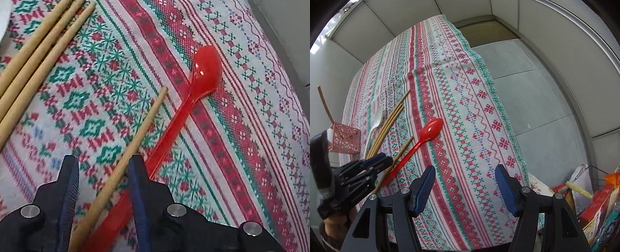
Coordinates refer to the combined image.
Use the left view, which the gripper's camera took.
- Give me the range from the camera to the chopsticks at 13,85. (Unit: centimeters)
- Roughly 12.0 cm.
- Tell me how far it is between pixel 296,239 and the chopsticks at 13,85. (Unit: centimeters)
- Around 27.3 cm.
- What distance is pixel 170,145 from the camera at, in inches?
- That's 6.3 in.
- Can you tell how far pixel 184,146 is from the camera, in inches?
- 6.5 in from the camera.
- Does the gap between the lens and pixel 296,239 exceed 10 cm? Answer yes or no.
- yes
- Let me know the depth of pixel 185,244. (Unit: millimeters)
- 68 mm from the camera.
